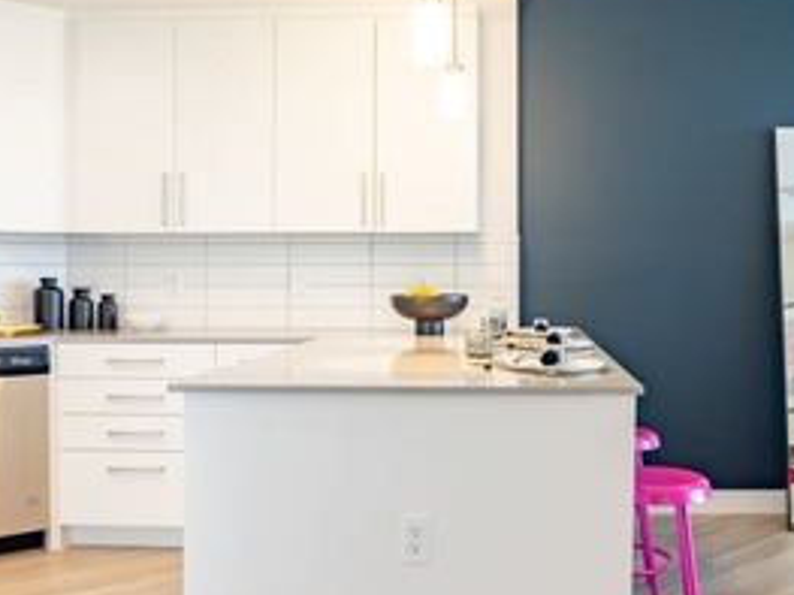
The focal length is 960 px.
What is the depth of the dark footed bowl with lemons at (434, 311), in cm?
347.5
